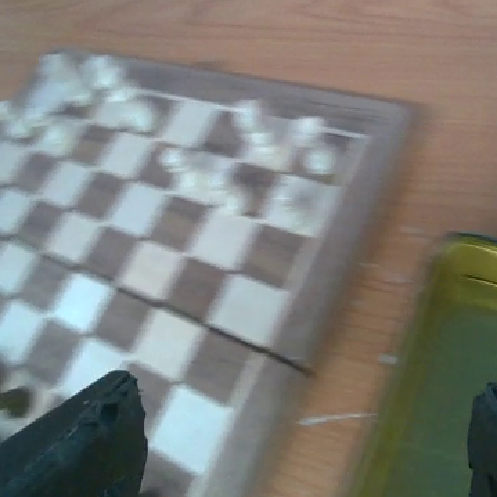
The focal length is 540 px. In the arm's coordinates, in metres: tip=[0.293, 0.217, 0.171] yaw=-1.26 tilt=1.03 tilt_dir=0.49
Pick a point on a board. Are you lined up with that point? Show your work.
Board: pixel (75, 266)
Going straight down, the gripper lands at: (423, 471)
Gap right in the image ~ -0.177 m
Gap up in the image ~ 0.105 m
Image right, in the arm's axes = (cos(yaw), sin(yaw)) = (cos(-1.26), sin(-1.26)) = (0.306, -0.952)
Image up, in the arm's axes = (-sin(yaw), cos(yaw)) = (0.952, 0.306)
Move = gap right * image right + gap up * image up = -0.177 * (0.306, -0.952) + 0.105 * (0.952, 0.306) = (0.046, 0.201) m
Target = tip + move = (0.293, 0.217) + (0.046, 0.201) = (0.339, 0.418) m
Distance to move = sqrt(0.046**2 + 0.201**2) = 0.206 m
Lined up (within 0.02 m)? 0.206 >= 0.02, so no
